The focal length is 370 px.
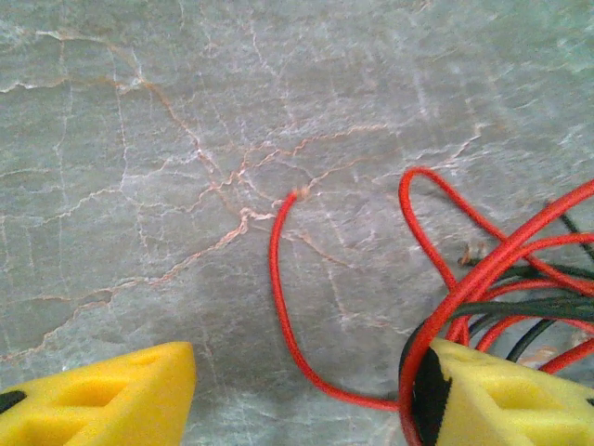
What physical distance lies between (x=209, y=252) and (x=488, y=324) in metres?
0.110

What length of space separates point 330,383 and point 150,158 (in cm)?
10.6

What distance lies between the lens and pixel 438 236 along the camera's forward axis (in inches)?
5.76

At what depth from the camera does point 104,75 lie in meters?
0.137

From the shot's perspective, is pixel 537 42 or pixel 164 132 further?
pixel 537 42

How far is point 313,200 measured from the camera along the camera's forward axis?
14.1 cm

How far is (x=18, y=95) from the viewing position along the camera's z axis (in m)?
0.132

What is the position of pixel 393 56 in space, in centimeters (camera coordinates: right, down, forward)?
(4.3, -7.2, 15.5)

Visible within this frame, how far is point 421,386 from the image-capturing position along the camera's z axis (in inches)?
3.26

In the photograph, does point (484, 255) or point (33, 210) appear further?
point (484, 255)

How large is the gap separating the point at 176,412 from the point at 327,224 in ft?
0.268

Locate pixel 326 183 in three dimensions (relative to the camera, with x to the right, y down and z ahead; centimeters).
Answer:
(1.3, -1.6, 14.3)

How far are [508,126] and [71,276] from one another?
18.4 centimetres

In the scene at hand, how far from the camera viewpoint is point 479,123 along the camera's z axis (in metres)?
0.156

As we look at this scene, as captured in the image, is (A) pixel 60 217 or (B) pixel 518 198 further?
(B) pixel 518 198

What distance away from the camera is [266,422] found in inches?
5.02

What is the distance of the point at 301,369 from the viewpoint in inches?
5.17

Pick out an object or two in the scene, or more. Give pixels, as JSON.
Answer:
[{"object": "red cable", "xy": [277, 279]}]
